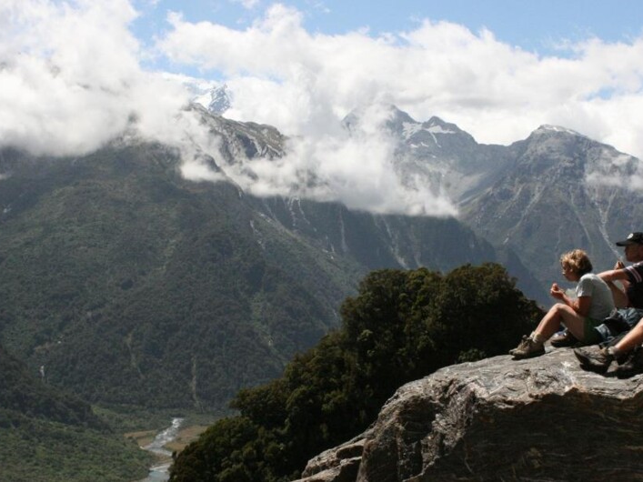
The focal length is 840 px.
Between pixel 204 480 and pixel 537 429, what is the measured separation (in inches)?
1862

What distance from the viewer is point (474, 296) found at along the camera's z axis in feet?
173

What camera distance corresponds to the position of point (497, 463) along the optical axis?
18.4 meters

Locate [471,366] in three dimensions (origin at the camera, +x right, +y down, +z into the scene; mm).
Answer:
(3889, 3242, 21606)

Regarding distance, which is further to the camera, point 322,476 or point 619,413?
point 322,476

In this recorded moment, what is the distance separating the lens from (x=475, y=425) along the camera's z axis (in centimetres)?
1873

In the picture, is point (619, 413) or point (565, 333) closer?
point (619, 413)

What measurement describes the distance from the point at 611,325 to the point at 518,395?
2799 mm

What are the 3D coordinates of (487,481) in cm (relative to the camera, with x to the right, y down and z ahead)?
(370, 537, 1860)

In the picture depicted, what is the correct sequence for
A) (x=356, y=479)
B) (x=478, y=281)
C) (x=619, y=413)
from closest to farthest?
1. (x=619, y=413)
2. (x=356, y=479)
3. (x=478, y=281)

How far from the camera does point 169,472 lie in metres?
69.4

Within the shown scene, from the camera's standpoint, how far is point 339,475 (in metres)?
25.5

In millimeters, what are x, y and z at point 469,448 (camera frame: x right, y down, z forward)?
(3365, 4718, 18924)

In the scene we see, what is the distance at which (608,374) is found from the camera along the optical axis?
17267 millimetres

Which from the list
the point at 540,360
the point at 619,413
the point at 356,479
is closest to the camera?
the point at 619,413

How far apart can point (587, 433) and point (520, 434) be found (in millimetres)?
1506

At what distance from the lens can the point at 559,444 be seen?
57.1 feet

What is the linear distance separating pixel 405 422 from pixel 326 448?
3489 centimetres

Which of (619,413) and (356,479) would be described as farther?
(356,479)

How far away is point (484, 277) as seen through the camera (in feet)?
175

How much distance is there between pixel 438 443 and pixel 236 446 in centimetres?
4421

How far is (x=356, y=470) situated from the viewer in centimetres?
2529

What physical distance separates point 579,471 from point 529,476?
1.16 meters
